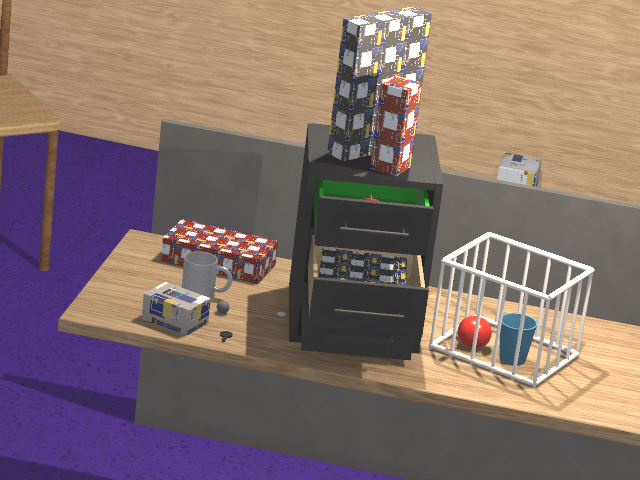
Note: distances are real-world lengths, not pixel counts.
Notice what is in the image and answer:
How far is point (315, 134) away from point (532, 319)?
60.9 centimetres

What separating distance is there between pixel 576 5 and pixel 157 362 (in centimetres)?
200.4

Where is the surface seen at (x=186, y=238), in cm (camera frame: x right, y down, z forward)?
(-30.0, -0.3, 508.6)

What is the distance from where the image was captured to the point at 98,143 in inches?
293.70

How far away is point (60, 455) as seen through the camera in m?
5.542

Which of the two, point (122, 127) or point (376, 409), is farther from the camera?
point (122, 127)

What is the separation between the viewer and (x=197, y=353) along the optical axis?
4.740 meters

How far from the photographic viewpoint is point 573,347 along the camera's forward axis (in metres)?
4.929

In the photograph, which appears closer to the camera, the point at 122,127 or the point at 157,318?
the point at 157,318

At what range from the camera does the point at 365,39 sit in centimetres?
462.4

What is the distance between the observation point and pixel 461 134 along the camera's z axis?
7153mm

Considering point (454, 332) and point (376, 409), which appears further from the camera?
point (376, 409)

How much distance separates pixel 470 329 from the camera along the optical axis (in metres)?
4.830

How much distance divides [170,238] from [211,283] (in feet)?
0.676

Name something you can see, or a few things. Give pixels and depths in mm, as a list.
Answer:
- box [176, 308]: 4763 mm
- cup [512, 336]: 4780 mm

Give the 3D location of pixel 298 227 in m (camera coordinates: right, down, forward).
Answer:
(-0.046, -0.027, 4.866)

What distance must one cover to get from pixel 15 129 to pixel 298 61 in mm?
1252

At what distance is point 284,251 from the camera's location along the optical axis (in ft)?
17.930
